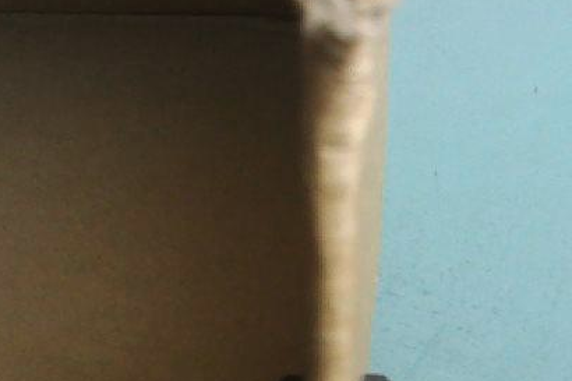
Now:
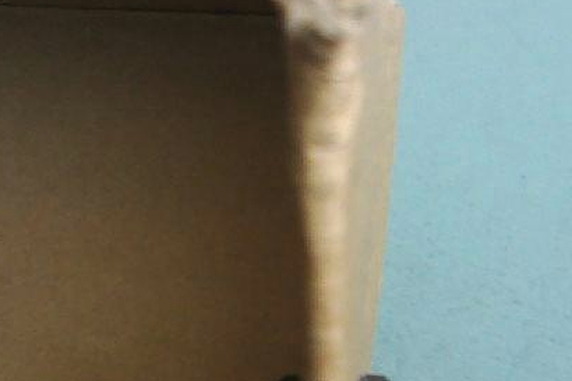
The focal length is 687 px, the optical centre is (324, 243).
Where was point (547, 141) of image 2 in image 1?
[459, 139]
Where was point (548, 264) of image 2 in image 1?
[458, 256]
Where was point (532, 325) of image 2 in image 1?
[441, 314]
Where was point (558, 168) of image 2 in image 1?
[469, 164]
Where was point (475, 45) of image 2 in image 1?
[392, 45]
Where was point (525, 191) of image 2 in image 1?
[437, 187]
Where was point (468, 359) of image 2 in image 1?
[380, 347]
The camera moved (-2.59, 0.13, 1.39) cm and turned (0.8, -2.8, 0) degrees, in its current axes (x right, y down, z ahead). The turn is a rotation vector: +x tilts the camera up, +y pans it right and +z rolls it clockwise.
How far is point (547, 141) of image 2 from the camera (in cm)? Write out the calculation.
In image 1: (459, 139)
Lens distortion: small
With the camera's turn undone = (459, 139) rotated by (-0.8, 2.8, 0) degrees = (494, 148)
Parallax in x = 494 - 547 = -53 px
Pixels from centre = 494 - 324 = 170 px
Depth = (focal length * move right - pixels from centre * move ahead) / parallax = (687 * (-2.59) - 170 * 1.39) / (-53) = (-1779.33 - 236.3) / (-53) = -2015.63 / (-53) = 38.0 cm
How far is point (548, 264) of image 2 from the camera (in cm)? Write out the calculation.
In image 1: (458, 256)
Lens distortion: small
With the camera's turn undone = (458, 256) rotated by (-0.8, 2.8, 0) degrees = (493, 266)
Parallax in x = 493 - 548 = -55 px
Pixels from centre = 493 - 324 = 169 px
Depth = (focal length * move right - pixels from centre * move ahead) / parallax = (687 * (-2.59) - 169 * 1.39) / (-55) = (-1779.33 - 234.91) / (-55) = -2014.24 / (-55) = 36.6 cm
